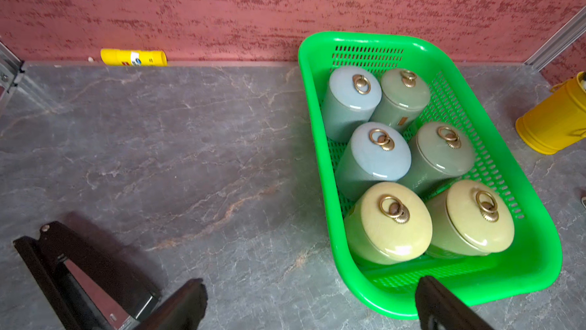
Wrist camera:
> If one person said the tea canister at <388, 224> is left of the black stapler and another said the black stapler is left of the tea canister, which claim would be wrong, the second claim or the first claim?
The first claim
> Sweeping the tea canister away from the black stapler means moving it which way in the image, left or right?
Right
> For a person standing where the camera is and facing the same way, which hand, right or left, is farther from the bright green rectangular plastic basket at <516, 271>?
Left
